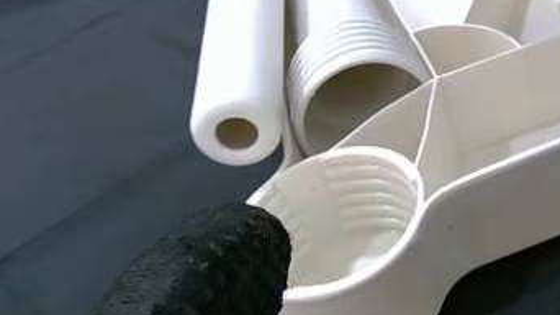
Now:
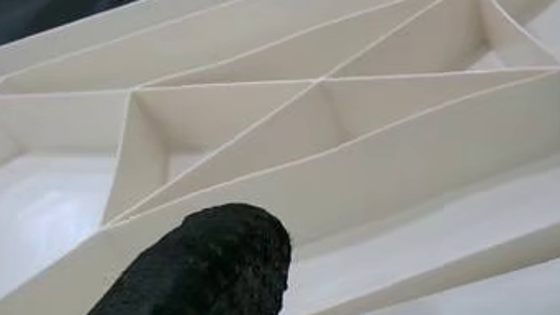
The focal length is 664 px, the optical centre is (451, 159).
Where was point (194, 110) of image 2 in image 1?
hidden
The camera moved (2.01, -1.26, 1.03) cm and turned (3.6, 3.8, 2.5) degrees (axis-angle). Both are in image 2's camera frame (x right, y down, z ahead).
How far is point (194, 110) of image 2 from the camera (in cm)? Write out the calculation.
Match in image 1: hidden, so can't triangulate
Depth by eye ~ 26.8 cm
